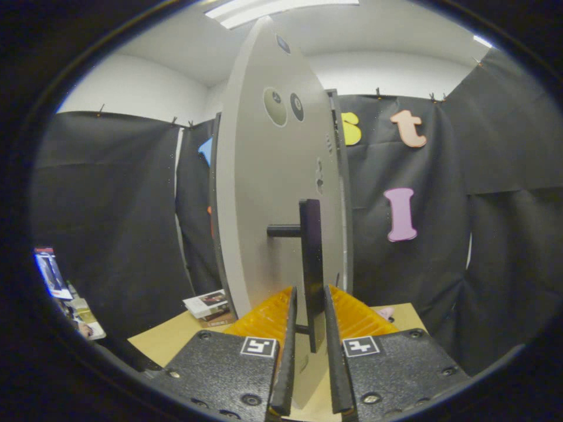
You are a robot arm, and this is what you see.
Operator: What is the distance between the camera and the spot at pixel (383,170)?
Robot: It's about 87.4 cm away.
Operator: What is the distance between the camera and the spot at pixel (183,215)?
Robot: It's about 122.9 cm away.
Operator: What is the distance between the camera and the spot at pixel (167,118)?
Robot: It's about 118.7 cm away.
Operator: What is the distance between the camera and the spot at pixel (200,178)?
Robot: It's about 121.3 cm away.
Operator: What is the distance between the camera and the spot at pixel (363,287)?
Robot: It's about 90.9 cm away.
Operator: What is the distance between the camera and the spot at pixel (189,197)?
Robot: It's about 122.5 cm away.
